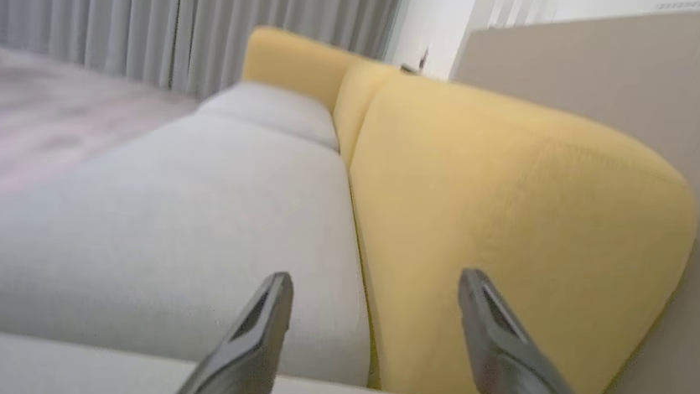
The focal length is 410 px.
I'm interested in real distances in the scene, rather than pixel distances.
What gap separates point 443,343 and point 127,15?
357.0cm

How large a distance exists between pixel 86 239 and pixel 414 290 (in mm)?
435

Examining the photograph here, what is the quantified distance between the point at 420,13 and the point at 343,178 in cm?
166.9

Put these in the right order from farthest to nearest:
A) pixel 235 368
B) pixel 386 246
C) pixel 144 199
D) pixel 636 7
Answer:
1. pixel 636 7
2. pixel 386 246
3. pixel 144 199
4. pixel 235 368

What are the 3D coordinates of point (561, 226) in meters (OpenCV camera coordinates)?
(0.235, 0.033, 0.446)

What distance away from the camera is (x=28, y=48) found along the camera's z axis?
126.74 inches

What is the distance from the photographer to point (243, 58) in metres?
3.388

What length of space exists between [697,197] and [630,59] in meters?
0.317

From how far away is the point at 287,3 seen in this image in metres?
3.310

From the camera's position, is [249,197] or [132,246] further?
[249,197]

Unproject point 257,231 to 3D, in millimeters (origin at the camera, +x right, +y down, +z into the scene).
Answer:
(-150, 58, 679)

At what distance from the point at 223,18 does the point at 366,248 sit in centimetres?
298.1

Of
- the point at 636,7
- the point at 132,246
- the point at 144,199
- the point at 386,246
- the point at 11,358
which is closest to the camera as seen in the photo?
the point at 11,358

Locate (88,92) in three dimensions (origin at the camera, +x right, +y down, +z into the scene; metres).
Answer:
(-1.571, -0.621, 2.622)

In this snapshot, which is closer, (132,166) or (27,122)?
(132,166)

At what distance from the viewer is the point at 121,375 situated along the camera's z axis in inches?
13.39

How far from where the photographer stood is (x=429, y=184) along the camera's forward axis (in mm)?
633

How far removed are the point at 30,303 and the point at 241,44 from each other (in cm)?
320.8

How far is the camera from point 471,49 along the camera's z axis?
1564 mm

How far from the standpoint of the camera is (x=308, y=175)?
1082 millimetres

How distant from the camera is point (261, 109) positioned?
1.773m

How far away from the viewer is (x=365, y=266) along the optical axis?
0.835 m

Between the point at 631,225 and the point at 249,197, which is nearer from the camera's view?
the point at 631,225
